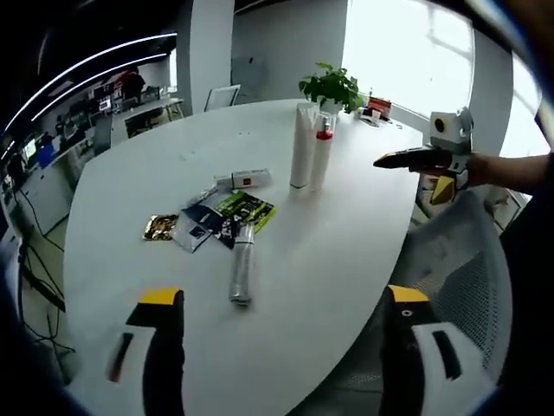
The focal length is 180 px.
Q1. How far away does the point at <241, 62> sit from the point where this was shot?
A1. The point at <241, 62> lies at roughly 275.2 centimetres from the camera.

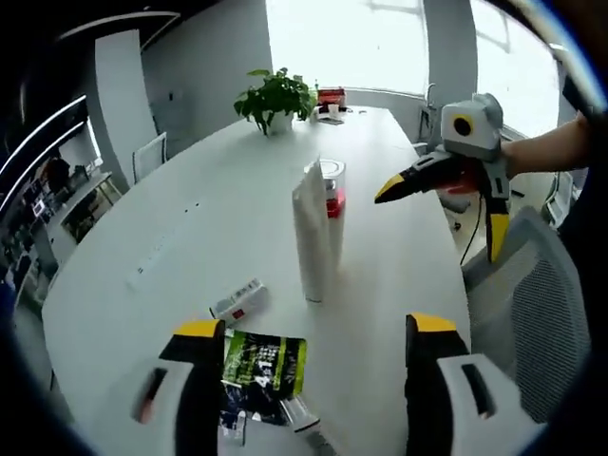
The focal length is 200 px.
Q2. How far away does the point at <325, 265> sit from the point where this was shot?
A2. The point at <325, 265> lies at roughly 19.1 centimetres from the camera.

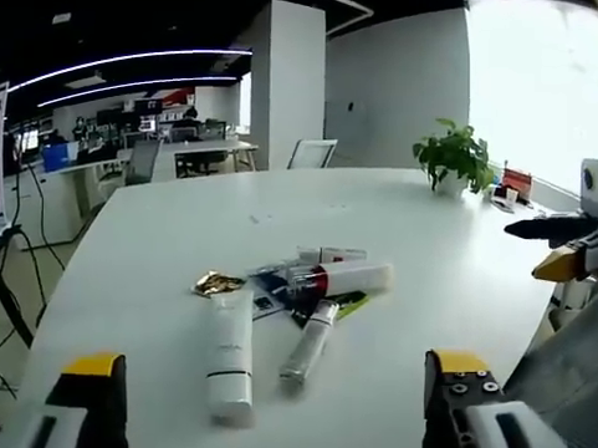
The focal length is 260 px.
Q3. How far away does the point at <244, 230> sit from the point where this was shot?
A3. The point at <244, 230> lies at roughly 57.7 centimetres from the camera.

